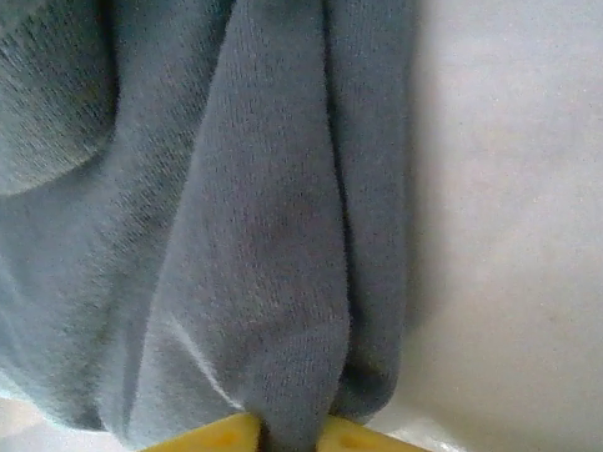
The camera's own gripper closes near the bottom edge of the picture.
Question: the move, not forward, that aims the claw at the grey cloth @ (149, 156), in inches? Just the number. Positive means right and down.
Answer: (-1.3, -1.7)

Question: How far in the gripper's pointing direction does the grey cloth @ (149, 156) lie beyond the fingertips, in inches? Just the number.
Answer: 1.8

